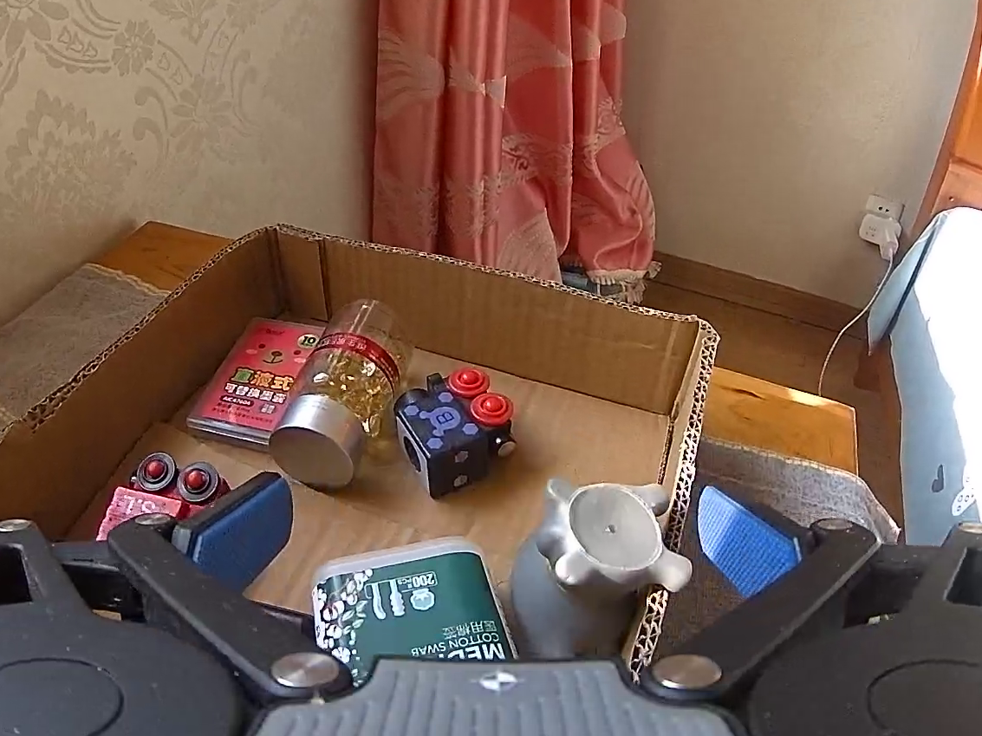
The width across the jar at pixel [347, 382] works out to 47 mm.
The depth of the grey toy at pixel [579, 574] is 174 mm.
Depth comparison of the cardboard box at pixel [603, 382] and the jar at pixel [347, 382]: the farther is the cardboard box.
